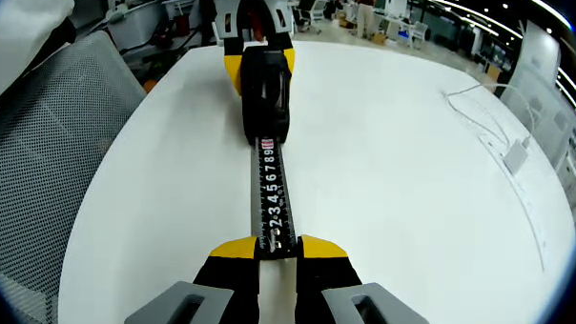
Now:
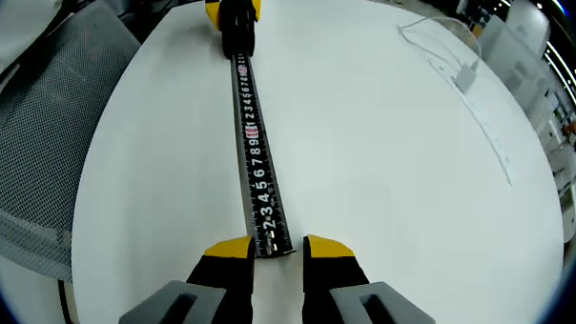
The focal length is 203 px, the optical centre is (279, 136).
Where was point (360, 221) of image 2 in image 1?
out of view
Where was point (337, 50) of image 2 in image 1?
[387, 132]
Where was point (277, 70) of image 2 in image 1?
[317, 170]
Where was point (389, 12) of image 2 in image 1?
[425, 69]
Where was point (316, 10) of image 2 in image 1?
[354, 70]
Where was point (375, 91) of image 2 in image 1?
[435, 198]
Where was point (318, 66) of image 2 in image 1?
[370, 162]
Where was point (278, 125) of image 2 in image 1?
hidden
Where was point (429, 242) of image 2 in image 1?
out of view
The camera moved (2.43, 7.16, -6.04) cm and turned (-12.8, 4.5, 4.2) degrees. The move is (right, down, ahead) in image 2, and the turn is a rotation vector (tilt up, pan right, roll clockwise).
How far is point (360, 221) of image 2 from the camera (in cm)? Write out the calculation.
Same point in image 1: out of view, so can't triangulate
Depth by eye: about 13.9 cm
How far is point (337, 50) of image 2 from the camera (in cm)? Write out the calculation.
Same point in image 1: (387, 132)
Lens distortion: too large to triangulate
Depth by eye: about 29.1 cm
